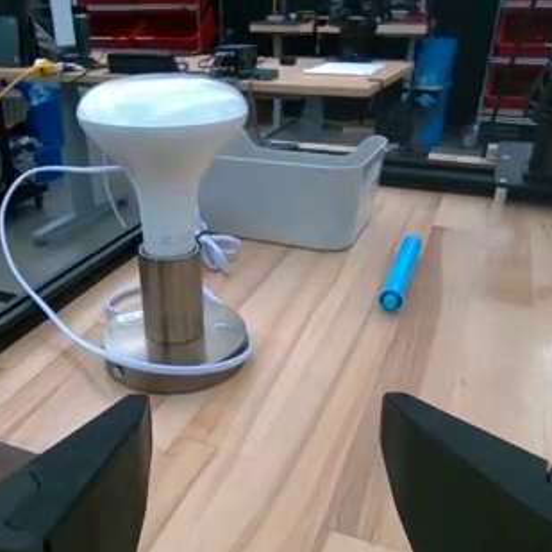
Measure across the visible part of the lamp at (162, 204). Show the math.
True size ≈ 18.5 cm
Endpoints: (162, 75), (164, 391)
Apparent size = √((164 − 162)² + (391 − 75)²) = 316 px
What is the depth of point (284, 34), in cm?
448.8
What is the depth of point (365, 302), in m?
0.46
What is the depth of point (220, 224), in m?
0.58
